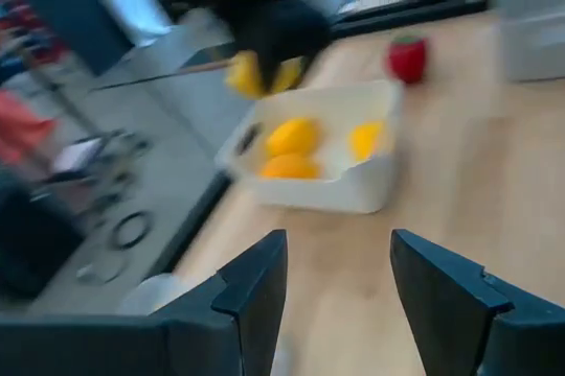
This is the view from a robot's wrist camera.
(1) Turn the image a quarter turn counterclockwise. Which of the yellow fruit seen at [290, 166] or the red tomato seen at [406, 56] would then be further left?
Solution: the red tomato
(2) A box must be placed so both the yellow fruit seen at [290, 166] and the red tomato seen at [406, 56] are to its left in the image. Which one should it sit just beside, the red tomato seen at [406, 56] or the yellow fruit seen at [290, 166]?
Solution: the red tomato
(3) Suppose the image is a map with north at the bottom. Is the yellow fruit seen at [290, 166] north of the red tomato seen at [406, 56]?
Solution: yes
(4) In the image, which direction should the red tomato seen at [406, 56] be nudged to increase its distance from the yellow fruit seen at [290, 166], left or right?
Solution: right
